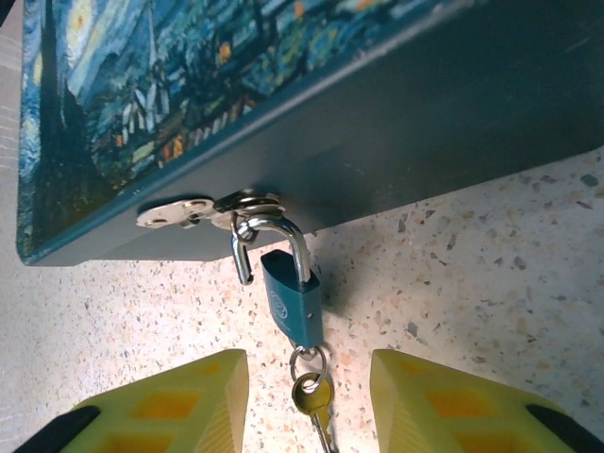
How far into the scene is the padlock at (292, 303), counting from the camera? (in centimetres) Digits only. 10.6
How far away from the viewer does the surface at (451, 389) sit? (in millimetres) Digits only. 70
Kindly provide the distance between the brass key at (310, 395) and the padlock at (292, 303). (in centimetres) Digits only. 4.2
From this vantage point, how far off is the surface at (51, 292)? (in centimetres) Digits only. 32.7
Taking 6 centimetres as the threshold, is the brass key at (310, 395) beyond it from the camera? yes
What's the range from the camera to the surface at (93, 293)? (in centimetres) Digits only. 26.6
